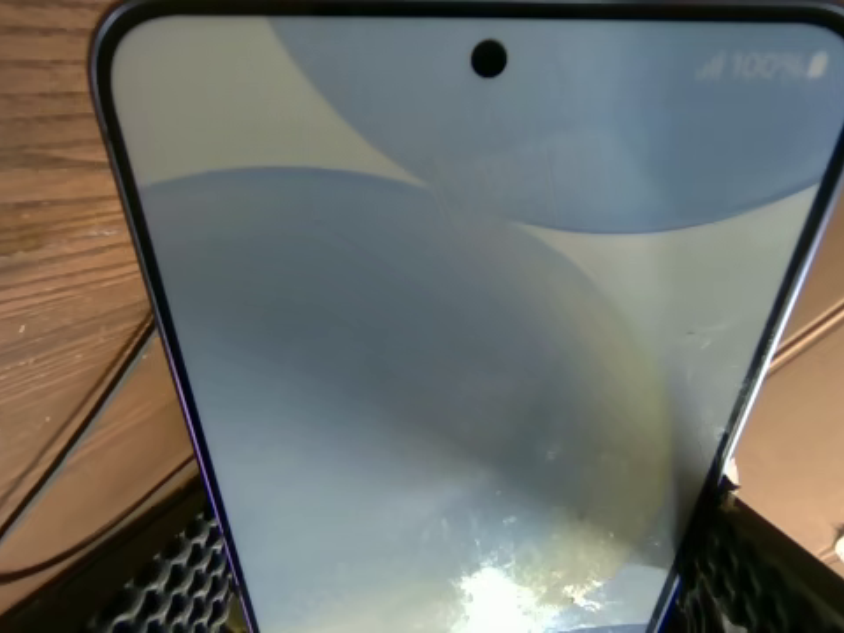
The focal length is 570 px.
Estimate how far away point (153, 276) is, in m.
0.066
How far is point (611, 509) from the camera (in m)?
0.084
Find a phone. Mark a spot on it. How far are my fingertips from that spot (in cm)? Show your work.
Where the fingertips would meet: pixel (428, 519), depth ~ 9.5 cm
Phone: pixel (477, 203), depth ~ 6.2 cm
Forward = object depth - fingertip depth = 6.2 - 9.5 = -3.3 cm
Right of the fingertips ~ 0.6 cm
Down from the fingertips ~ -4.6 cm
Straight-line distance = sqrt(forward**2 + right**2 + down**2) = sqrt((-3.3)**2 + 0.6**2 + (-4.6)**2) = 5.7 cm
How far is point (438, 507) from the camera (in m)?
0.084
